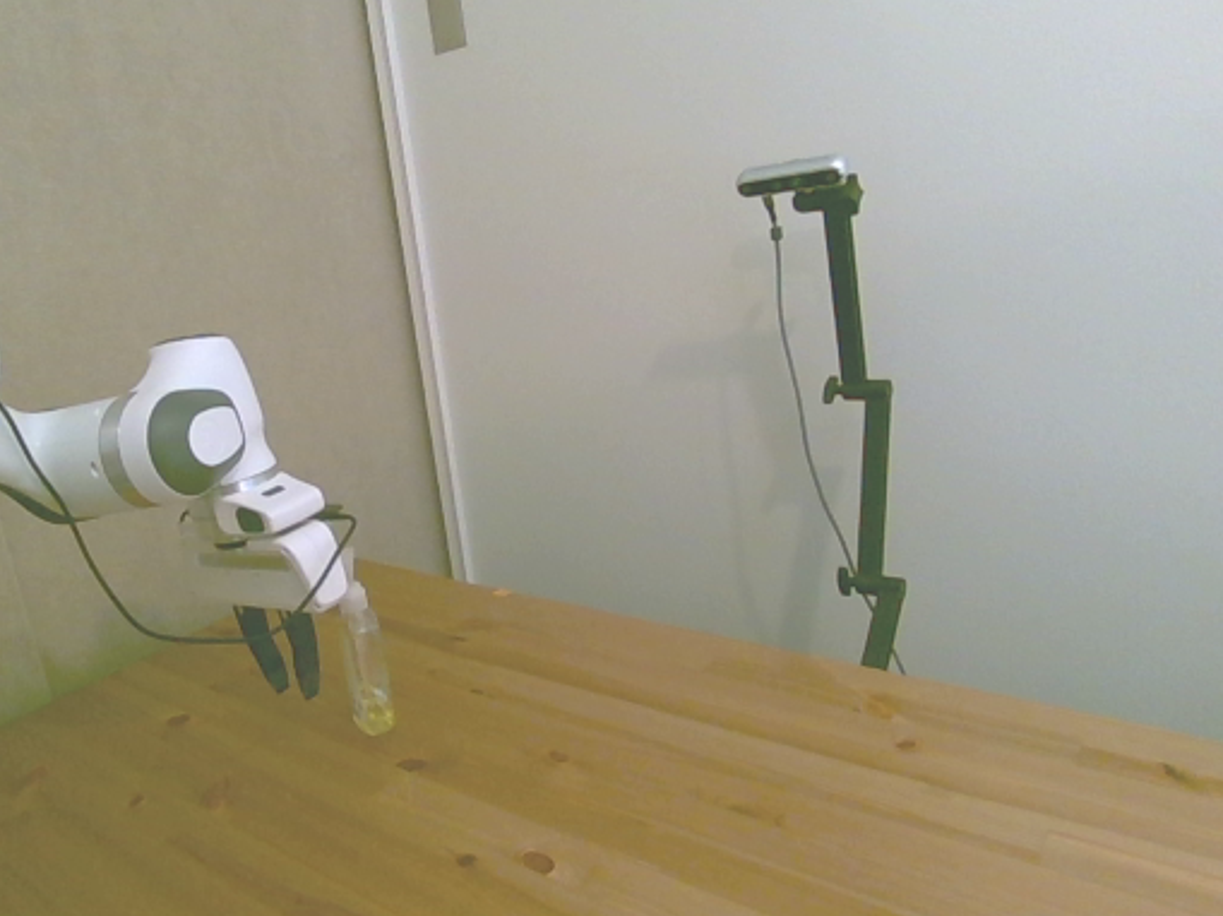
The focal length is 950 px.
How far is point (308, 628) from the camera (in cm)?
87.7
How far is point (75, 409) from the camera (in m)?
0.771
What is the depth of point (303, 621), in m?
0.871
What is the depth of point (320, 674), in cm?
89.7
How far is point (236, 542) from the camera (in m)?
0.852
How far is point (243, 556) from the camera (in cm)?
87.1
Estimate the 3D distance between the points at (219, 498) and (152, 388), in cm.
12.1
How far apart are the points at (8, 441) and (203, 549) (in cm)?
22.9
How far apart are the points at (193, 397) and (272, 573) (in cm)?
18.2
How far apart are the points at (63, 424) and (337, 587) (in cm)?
26.1
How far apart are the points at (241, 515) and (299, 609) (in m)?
0.106
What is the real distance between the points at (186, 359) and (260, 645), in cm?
29.2
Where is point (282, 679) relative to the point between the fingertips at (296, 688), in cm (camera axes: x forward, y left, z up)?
1.6, 1.8, 0.5
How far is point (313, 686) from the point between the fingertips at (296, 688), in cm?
3.4
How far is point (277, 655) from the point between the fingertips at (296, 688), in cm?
3.9
